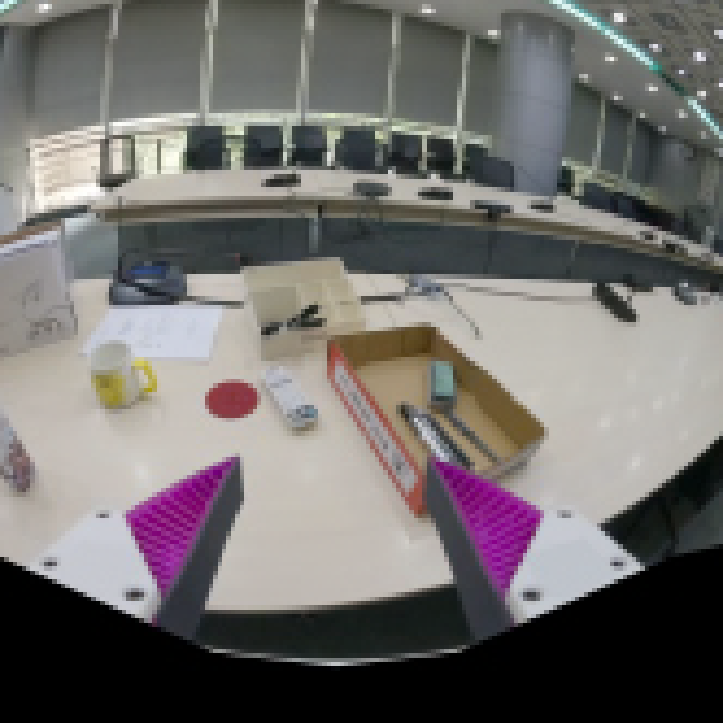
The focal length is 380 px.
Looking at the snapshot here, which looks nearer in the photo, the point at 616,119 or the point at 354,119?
the point at 354,119

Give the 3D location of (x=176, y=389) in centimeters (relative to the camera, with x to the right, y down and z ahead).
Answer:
(-31.7, 5.5, 60.3)

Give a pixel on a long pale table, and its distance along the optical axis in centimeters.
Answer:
[590, 424], 64.8 centimeters

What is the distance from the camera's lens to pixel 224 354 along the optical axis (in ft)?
2.29

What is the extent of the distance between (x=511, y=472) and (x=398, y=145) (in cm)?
529.4

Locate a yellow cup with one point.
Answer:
(124, 376)

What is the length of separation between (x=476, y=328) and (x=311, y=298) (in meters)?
0.40

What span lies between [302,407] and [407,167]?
531.2 cm

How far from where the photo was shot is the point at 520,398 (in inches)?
27.43

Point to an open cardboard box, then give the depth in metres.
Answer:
[429, 402], 0.663 metres

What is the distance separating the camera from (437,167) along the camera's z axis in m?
5.44

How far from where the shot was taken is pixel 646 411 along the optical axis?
0.69m

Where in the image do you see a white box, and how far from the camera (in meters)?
(15, 293), 0.516 meters

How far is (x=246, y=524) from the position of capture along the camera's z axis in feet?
1.42

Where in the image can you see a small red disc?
(233, 398)

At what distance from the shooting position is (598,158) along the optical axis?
6.42 metres

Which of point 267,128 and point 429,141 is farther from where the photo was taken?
point 429,141

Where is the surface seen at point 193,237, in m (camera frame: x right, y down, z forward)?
(-1.083, -0.787, 2.198)

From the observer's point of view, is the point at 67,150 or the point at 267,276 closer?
the point at 267,276

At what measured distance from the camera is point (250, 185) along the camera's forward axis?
1.99 metres

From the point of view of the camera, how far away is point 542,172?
12.614ft

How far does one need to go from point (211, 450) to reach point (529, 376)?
631mm
